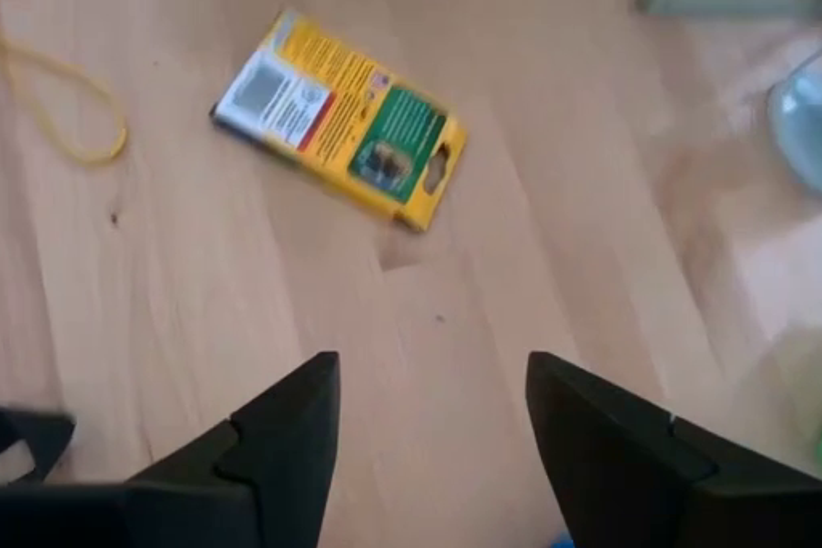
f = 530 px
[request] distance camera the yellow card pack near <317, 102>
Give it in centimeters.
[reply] 25.4 cm
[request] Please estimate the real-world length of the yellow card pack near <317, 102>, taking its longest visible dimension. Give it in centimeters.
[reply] 11.2 cm
